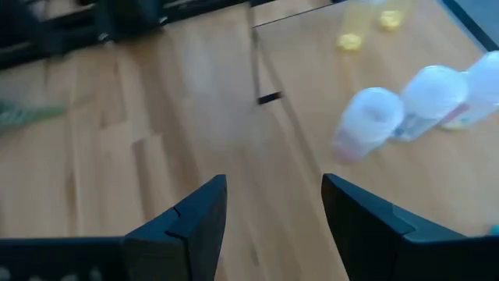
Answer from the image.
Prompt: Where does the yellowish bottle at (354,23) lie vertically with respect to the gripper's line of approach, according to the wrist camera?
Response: up by 2.9 inches

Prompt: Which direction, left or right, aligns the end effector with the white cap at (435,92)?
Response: right

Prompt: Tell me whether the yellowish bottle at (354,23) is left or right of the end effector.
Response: right

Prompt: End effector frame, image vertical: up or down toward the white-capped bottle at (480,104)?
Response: up

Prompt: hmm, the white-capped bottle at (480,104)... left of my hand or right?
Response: right

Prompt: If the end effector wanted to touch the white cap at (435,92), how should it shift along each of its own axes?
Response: right by 4.2 inches, up by 1.1 inches and forward by 2.6 inches

